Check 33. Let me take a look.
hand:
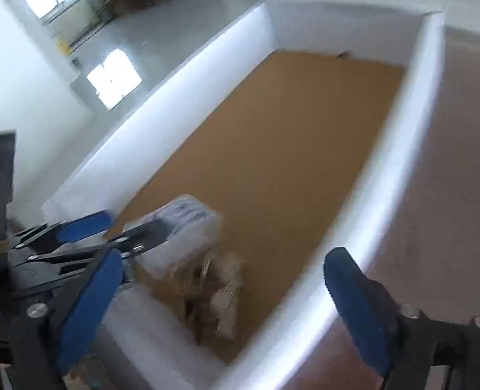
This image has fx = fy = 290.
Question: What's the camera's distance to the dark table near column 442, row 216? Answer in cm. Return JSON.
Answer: {"answer_cm": 22.5}

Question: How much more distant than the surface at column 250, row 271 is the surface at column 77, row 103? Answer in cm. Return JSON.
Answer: {"answer_cm": 151.0}

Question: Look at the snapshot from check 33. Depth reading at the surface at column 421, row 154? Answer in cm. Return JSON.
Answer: {"answer_cm": 26.8}

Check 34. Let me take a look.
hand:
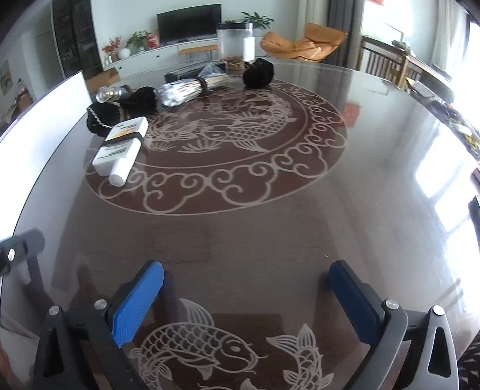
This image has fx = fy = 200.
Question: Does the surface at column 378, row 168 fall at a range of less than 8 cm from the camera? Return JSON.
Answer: {"answer": false}

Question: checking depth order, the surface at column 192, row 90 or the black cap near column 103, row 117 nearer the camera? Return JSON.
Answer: {"answer": "black cap near column 103, row 117"}

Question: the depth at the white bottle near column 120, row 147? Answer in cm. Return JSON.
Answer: {"answer_cm": 17.0}

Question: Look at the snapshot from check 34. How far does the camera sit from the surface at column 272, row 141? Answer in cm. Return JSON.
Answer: {"answer_cm": 19.2}

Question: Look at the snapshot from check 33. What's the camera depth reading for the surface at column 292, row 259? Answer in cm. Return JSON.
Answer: {"answer_cm": 26.1}

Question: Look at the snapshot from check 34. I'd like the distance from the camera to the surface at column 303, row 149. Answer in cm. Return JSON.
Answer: {"answer_cm": 18.3}

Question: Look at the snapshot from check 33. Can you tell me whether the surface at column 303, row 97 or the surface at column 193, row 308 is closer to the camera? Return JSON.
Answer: {"answer": "surface at column 193, row 308"}

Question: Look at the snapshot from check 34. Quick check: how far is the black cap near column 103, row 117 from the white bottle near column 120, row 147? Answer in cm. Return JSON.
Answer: {"answer_cm": 6.9}

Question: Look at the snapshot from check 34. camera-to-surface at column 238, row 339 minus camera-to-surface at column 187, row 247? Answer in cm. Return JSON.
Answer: {"answer_cm": -3.7}

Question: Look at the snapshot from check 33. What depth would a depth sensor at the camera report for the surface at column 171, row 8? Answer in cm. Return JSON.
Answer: {"answer_cm": 304.0}

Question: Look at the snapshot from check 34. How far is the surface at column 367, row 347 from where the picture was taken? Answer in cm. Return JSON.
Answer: {"answer_cm": 7.2}

